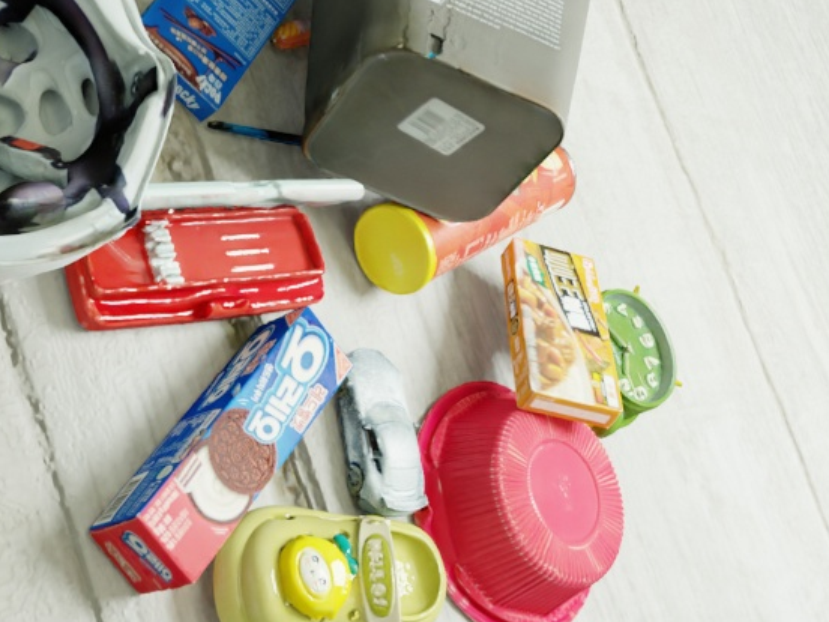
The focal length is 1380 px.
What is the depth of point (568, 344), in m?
1.040
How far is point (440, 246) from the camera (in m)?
1.058
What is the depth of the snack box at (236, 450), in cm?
87.4
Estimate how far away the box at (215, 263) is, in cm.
90.9
